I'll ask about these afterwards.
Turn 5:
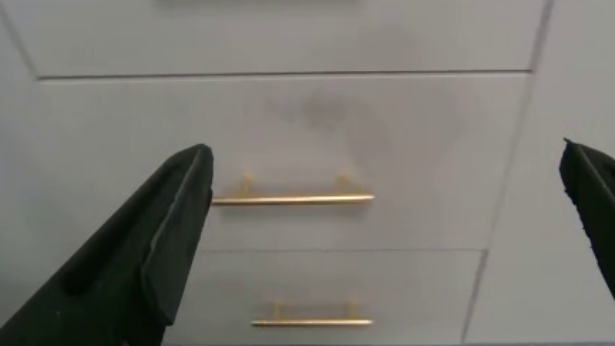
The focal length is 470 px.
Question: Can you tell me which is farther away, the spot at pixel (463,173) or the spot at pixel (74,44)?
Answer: the spot at pixel (463,173)

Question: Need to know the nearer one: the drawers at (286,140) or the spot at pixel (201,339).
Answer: the drawers at (286,140)

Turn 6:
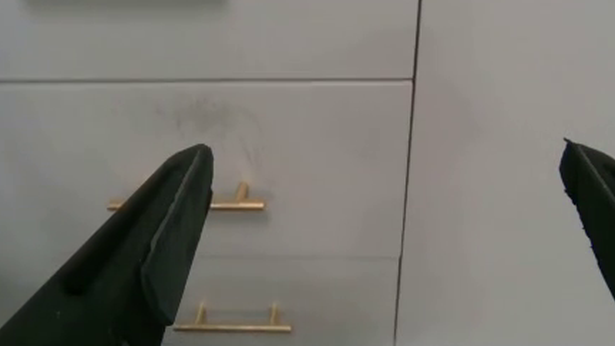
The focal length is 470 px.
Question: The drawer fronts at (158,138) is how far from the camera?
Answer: 41.4 centimeters

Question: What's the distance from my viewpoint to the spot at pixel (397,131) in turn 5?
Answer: 39.8 centimeters

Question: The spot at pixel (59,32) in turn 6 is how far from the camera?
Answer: 34.9 centimeters

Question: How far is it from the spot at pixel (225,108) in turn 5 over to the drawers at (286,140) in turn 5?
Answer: 5.9 centimeters

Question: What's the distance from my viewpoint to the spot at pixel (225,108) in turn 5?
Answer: 39.2 centimeters

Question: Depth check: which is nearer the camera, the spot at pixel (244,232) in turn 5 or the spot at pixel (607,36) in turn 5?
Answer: the spot at pixel (607,36) in turn 5

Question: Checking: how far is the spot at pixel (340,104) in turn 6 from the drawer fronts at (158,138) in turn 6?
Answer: 16.2 centimeters

